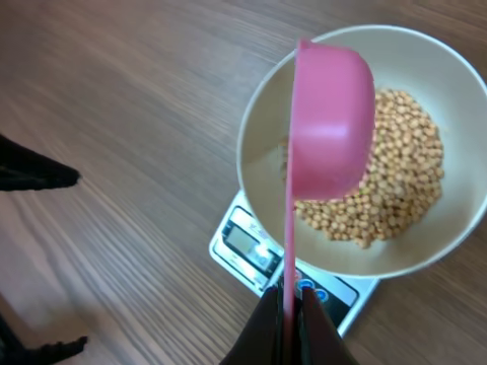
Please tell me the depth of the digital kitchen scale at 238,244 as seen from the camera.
around 322mm
